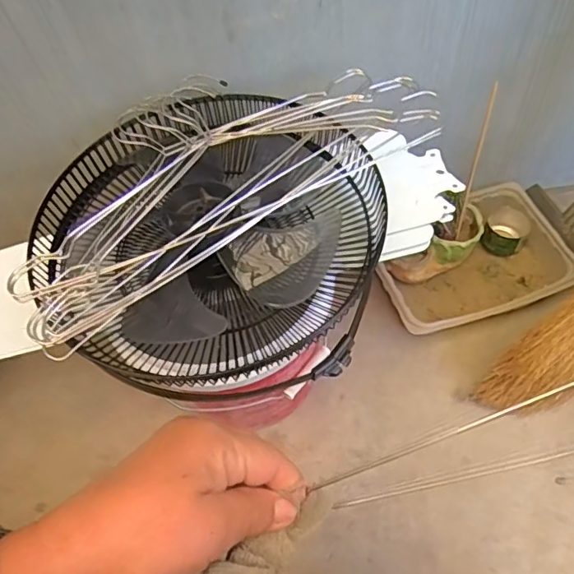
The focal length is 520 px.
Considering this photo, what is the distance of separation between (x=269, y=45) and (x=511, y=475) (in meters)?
0.614

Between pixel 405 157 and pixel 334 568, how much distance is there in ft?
1.685

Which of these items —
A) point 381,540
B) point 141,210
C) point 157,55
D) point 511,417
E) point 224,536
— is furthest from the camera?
point 511,417

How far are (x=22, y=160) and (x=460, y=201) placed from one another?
58.9 cm

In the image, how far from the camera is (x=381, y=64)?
650 mm

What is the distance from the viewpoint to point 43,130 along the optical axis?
63.1cm

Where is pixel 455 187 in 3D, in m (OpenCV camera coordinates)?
(0.192, -0.114, 0.594)

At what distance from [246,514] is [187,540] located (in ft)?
0.117

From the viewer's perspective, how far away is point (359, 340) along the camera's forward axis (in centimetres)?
80.0

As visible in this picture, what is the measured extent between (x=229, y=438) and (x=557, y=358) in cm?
54.0

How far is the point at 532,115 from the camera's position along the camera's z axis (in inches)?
31.19

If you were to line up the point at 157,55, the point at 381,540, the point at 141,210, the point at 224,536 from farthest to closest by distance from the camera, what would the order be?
the point at 381,540 > the point at 157,55 > the point at 141,210 > the point at 224,536

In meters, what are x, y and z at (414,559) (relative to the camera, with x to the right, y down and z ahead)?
(0.158, 0.339, 0.647)

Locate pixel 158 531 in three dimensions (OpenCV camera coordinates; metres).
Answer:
(-0.056, 0.107, 0.227)

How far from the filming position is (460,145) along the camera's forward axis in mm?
781

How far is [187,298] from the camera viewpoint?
54.1 centimetres

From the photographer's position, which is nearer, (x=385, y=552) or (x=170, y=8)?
(x=170, y=8)

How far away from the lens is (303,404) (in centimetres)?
75.8

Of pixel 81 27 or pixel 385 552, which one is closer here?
pixel 81 27

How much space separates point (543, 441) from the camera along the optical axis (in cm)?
71.5

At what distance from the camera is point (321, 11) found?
22.91 inches

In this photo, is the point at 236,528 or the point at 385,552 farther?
the point at 385,552

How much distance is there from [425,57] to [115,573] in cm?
65.0
